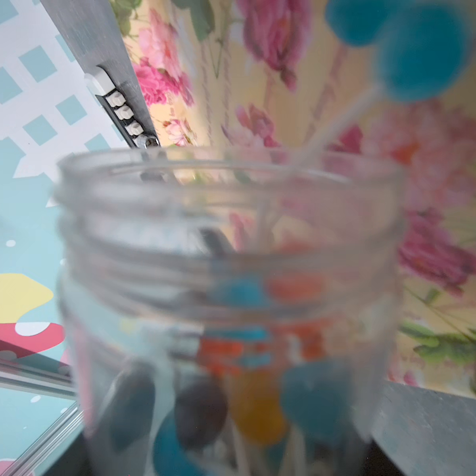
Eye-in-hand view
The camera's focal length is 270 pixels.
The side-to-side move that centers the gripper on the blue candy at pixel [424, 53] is 4.1cm to the right.
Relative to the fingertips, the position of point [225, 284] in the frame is higher.
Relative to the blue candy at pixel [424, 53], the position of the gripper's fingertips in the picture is lower.
